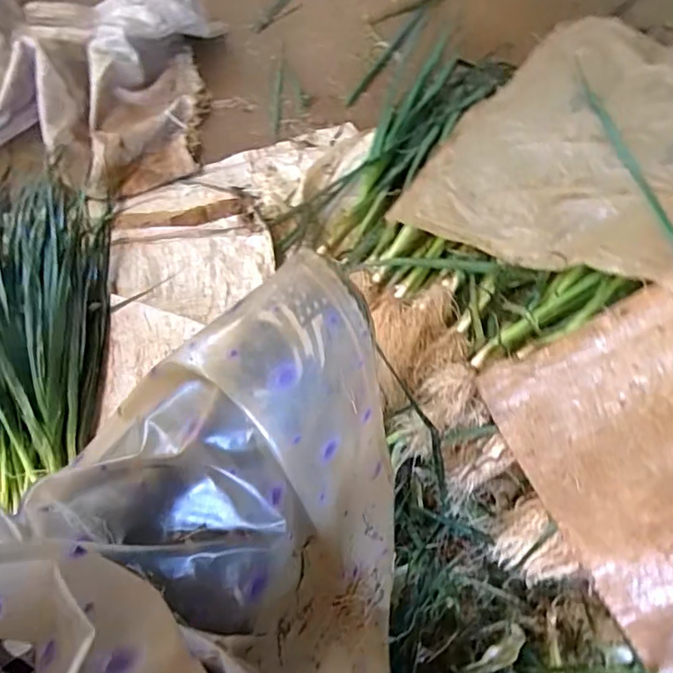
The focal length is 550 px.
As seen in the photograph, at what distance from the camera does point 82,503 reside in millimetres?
409

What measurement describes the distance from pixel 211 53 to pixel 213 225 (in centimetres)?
42.7

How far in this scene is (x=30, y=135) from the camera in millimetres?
1078

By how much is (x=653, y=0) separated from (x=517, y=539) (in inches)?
48.68

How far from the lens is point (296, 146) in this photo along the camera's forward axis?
109.6 centimetres

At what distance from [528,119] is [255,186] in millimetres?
480

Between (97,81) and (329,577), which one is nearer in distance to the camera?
(329,577)

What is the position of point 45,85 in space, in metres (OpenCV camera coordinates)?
(-0.549, -0.465, 1.072)

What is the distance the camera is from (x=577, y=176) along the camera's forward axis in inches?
29.37

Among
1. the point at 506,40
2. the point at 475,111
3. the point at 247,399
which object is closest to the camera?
the point at 247,399

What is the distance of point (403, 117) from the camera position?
102.1cm

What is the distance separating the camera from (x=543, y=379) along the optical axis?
63.4 cm

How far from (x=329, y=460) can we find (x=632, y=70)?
0.773 meters

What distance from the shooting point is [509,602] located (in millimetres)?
694

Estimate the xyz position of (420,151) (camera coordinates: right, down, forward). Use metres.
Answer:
(0.140, -0.304, 0.967)

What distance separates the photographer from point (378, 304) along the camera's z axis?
0.762m

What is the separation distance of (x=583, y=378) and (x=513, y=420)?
0.091 m

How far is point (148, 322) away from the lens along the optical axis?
90.4 centimetres

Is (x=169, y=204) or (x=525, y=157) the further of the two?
(x=169, y=204)

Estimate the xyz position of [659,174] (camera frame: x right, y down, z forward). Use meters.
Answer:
(0.390, -0.191, 0.701)

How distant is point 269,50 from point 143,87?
27.7 centimetres

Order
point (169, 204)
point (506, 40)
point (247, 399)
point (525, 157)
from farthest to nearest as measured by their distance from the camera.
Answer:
point (506, 40), point (169, 204), point (525, 157), point (247, 399)

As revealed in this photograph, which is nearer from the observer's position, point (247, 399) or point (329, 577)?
point (247, 399)
